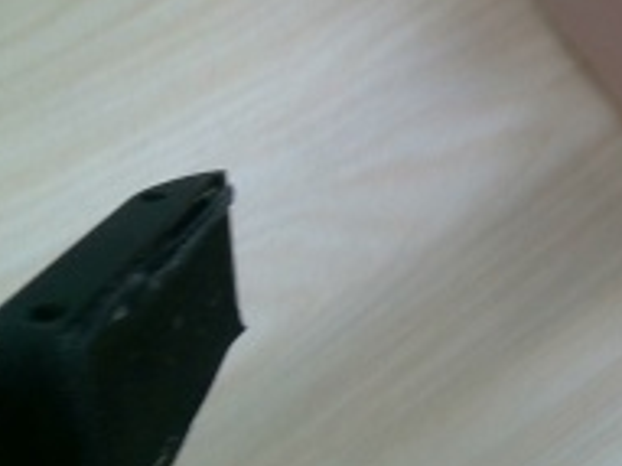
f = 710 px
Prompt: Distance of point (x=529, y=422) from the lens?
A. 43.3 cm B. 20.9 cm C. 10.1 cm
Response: B. 20.9 cm

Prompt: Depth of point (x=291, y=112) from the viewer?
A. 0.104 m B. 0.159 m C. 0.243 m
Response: C. 0.243 m

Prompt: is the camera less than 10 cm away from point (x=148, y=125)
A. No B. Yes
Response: A. No

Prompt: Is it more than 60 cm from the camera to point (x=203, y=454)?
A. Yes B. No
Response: B. No

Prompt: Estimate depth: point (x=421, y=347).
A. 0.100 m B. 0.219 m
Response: B. 0.219 m

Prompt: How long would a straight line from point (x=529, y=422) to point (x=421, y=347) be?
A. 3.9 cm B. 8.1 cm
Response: A. 3.9 cm

